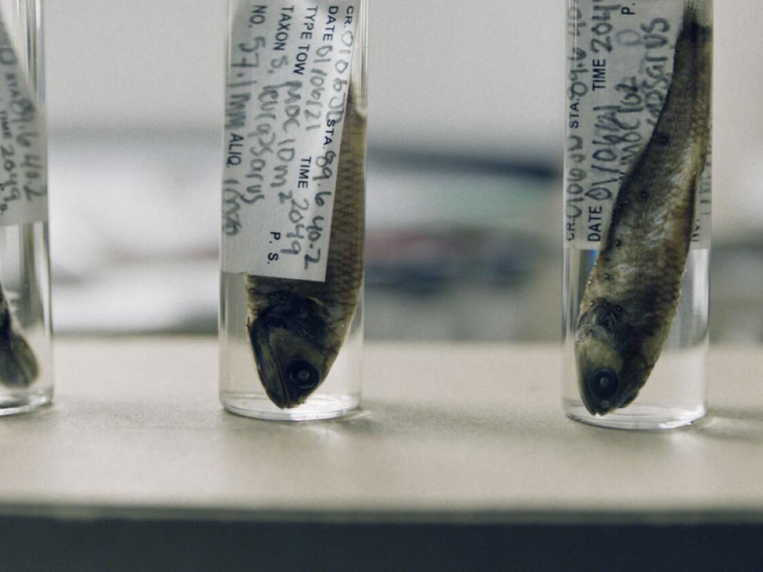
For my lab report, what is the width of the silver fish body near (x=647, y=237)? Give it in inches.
0.4 inches
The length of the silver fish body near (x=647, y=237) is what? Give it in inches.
2.3 inches
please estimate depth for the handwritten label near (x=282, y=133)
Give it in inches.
9.0 inches
